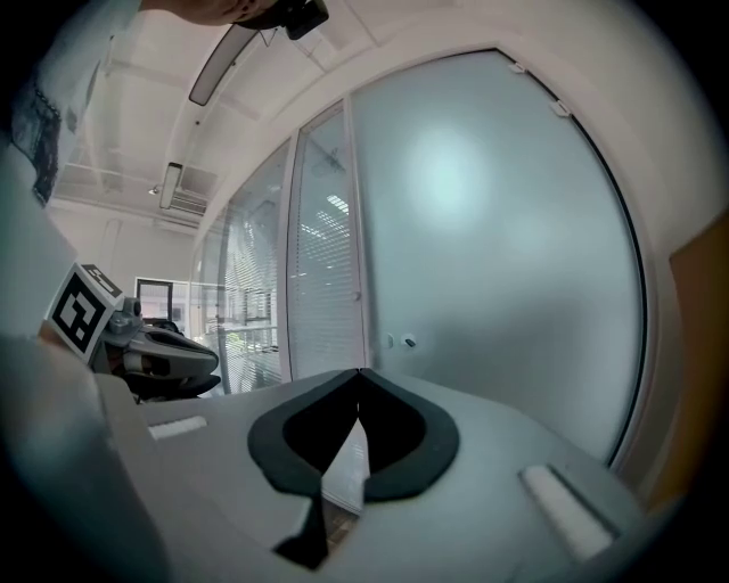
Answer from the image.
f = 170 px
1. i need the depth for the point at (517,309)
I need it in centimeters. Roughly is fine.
33
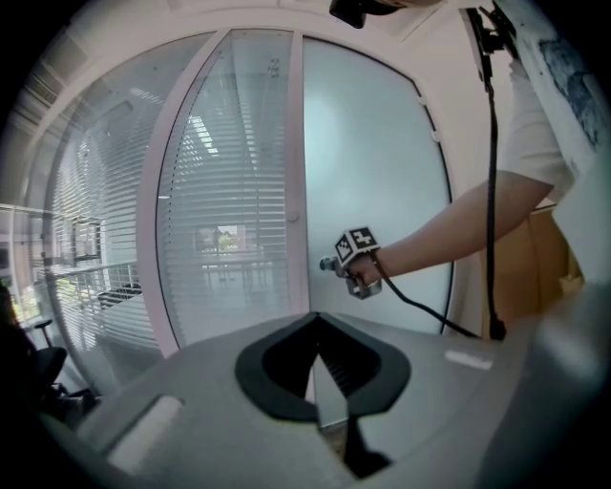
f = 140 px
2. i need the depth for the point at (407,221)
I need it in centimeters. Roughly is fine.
51
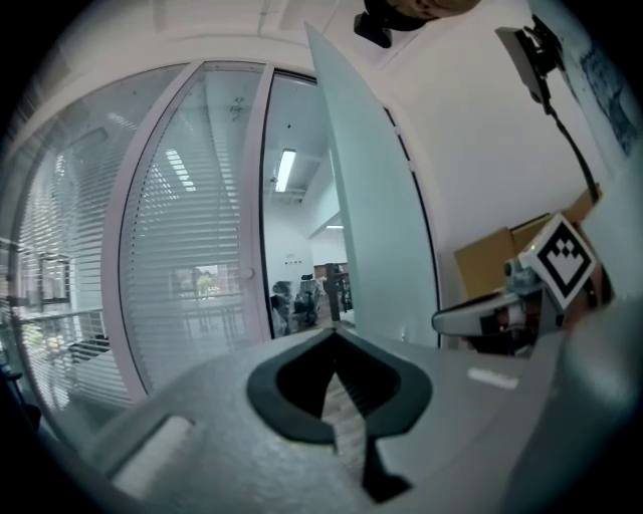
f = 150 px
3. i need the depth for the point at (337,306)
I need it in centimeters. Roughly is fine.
308
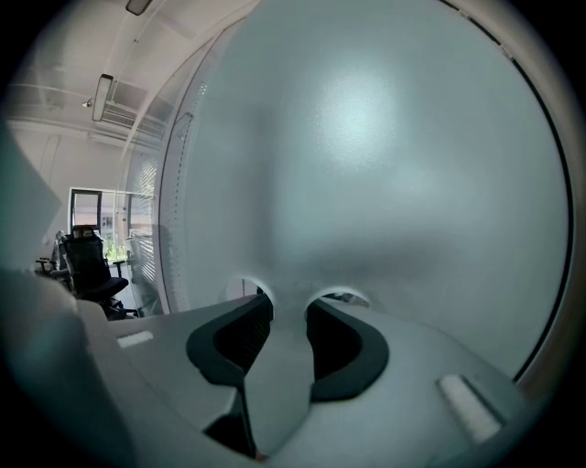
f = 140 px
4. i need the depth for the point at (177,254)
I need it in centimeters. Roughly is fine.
32
